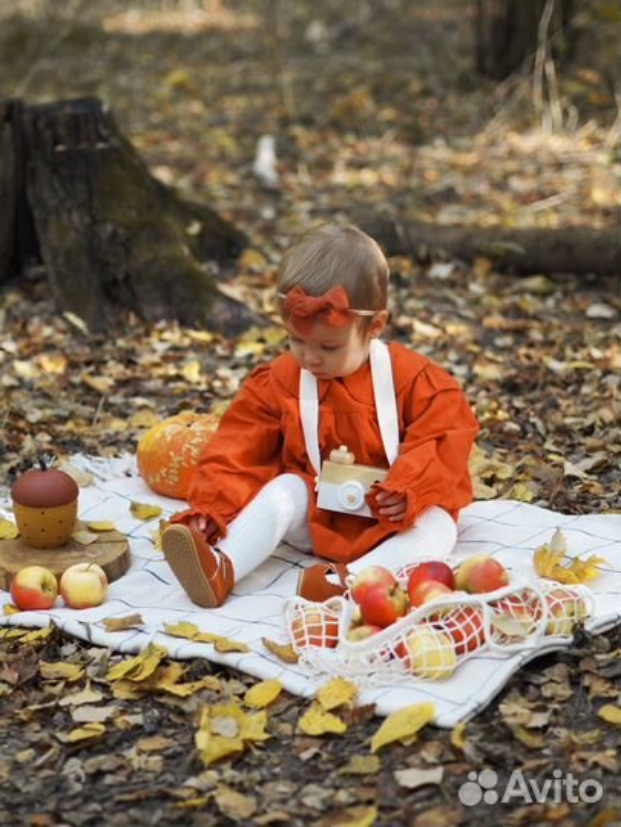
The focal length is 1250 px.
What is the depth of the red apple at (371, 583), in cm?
337.1
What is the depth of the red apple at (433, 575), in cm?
341.6
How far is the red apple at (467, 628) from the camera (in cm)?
323.0
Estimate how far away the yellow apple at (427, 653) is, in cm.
316.8
